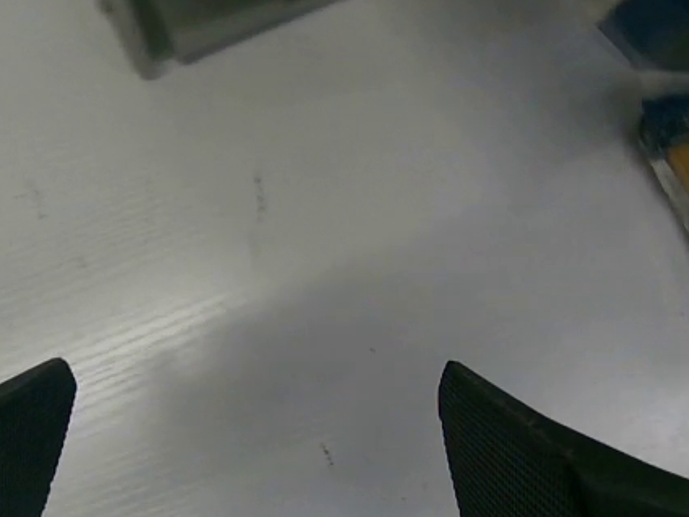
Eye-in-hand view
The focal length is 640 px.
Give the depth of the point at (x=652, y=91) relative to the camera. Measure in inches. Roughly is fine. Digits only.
14
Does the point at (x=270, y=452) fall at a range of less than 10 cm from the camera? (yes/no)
no
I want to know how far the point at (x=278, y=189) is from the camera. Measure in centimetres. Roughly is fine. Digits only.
32
